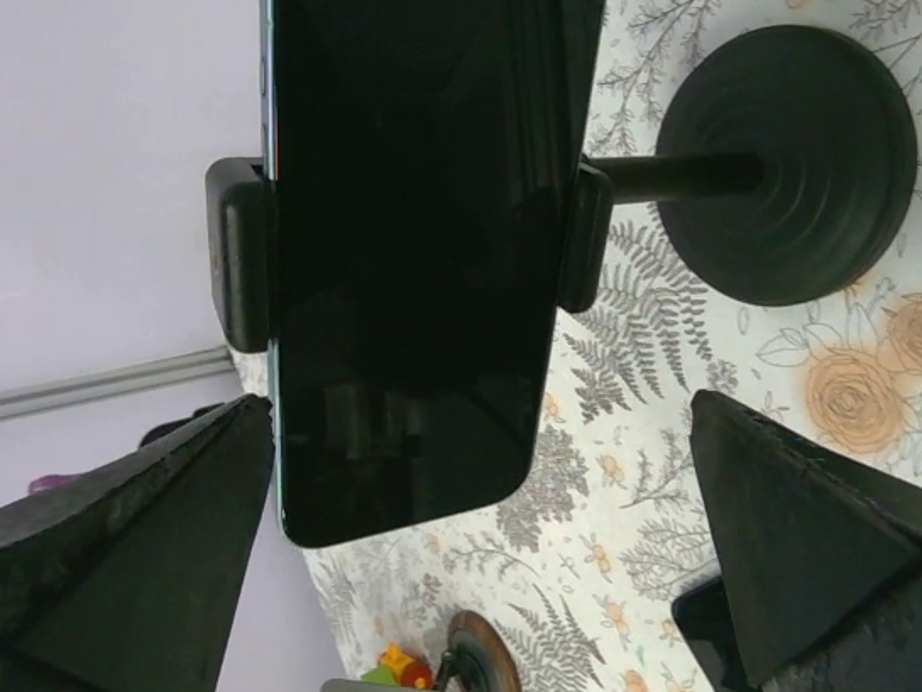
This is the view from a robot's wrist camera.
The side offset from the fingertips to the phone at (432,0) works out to 0.9 cm to the left.
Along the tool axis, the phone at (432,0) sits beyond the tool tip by 5.1 cm.
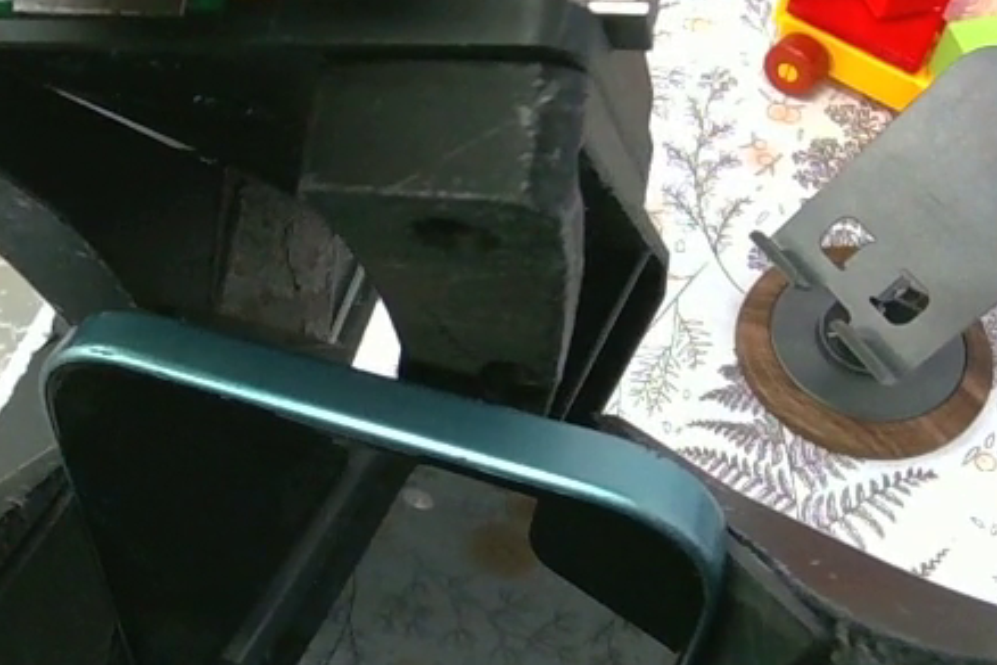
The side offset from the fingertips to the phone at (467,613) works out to 1.2 cm to the right.
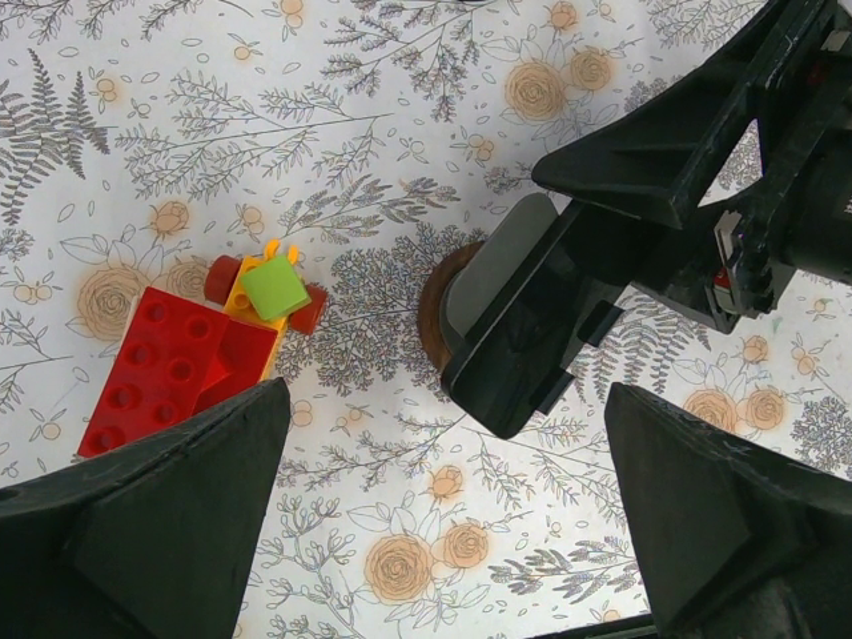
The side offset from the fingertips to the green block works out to 8.5 cm to the left.
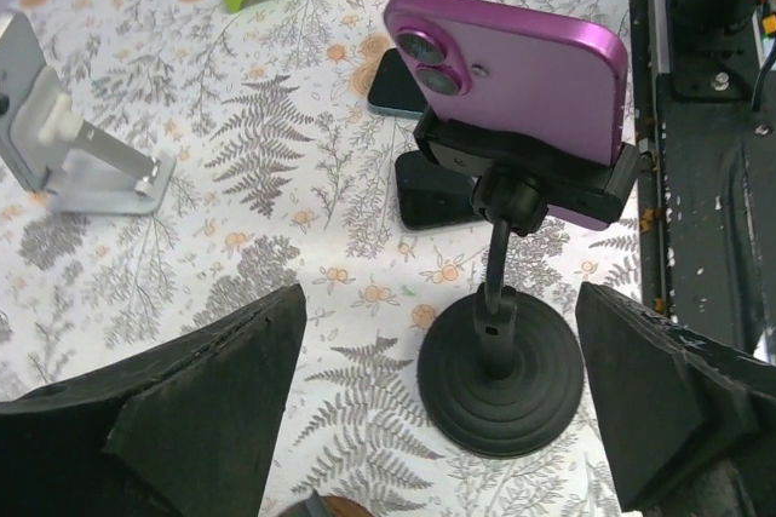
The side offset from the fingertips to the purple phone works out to 2.3 cm to the right.
